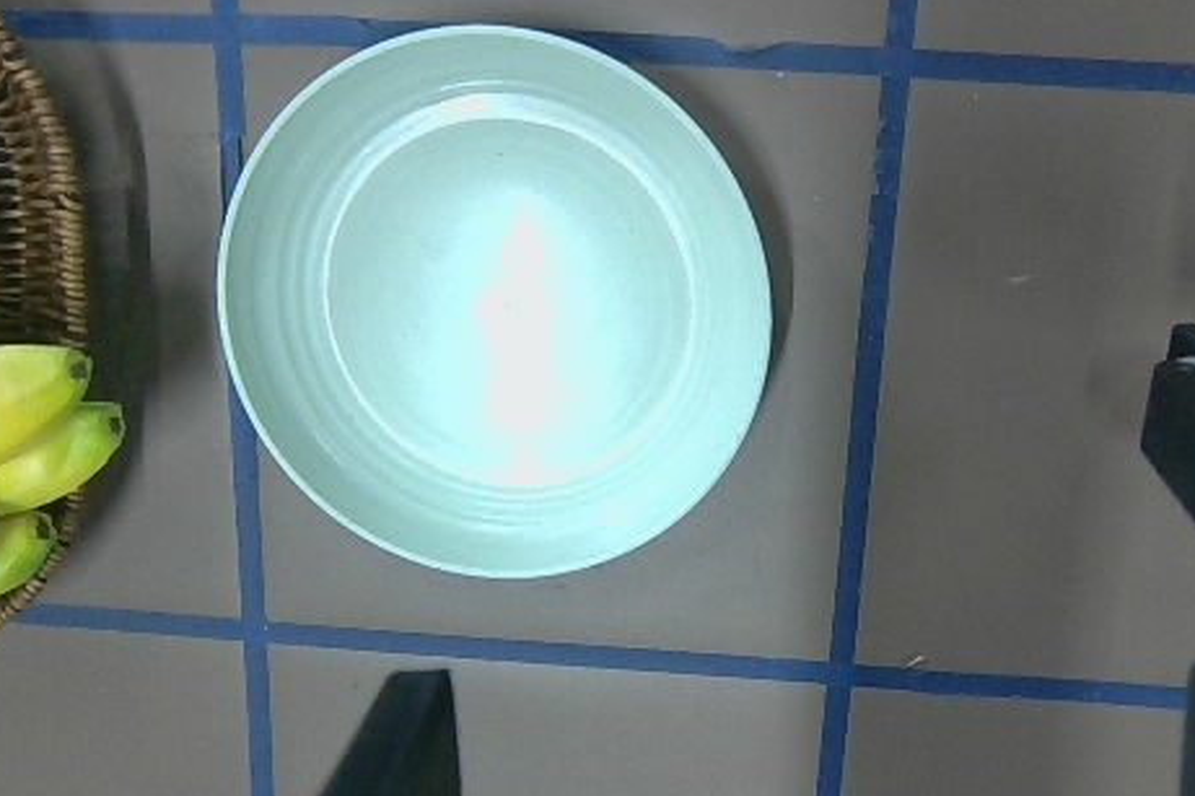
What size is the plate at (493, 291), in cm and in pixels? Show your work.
Physical span ≈ 19.6 cm
Opposite edges: (495, 27), (495, 576)
Apparent span = 576 - 27 = 549 px
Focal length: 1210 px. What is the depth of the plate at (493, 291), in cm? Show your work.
Depth = focal length * physical span / apparent span = 1210 * 19.6 / 549 = 43.2 cm
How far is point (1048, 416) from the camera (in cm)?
45.3
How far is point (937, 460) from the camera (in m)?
0.459
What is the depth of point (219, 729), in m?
0.505
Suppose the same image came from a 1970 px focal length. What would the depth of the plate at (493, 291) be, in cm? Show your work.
Depth = focal length * physical span / apparent span = 1970 * 19.6 / 549 = 70.3 cm
